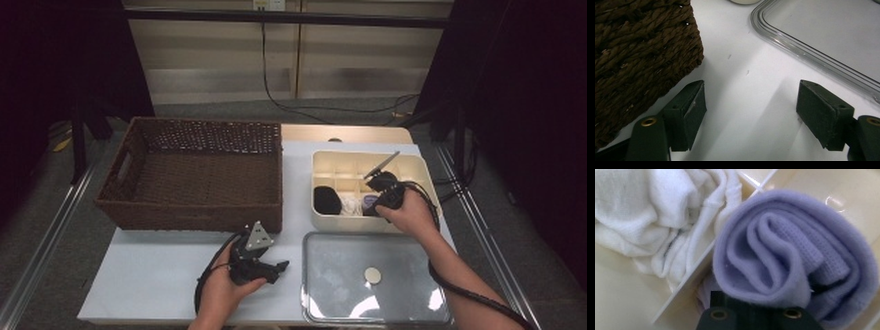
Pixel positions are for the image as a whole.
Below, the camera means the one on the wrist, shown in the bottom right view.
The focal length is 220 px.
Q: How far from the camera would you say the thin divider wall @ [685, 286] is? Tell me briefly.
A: The thin divider wall @ [685, 286] sits 8.5 centimetres from the camera.
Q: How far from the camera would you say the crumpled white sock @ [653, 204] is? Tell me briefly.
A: The crumpled white sock @ [653, 204] sits 8.3 centimetres from the camera.
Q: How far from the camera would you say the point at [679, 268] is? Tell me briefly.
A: The point at [679, 268] sits 9.2 centimetres from the camera.
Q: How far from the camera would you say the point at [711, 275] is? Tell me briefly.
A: The point at [711, 275] sits 10.4 centimetres from the camera.
